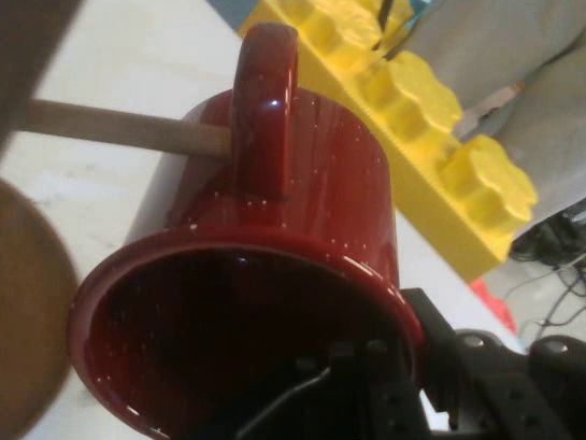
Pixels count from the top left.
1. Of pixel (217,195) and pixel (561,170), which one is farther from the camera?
Pixel (561,170)
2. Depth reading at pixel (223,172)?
Roughly 15.8 centimetres
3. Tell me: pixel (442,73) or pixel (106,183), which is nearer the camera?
Pixel (106,183)
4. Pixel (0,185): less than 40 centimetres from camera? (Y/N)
Y
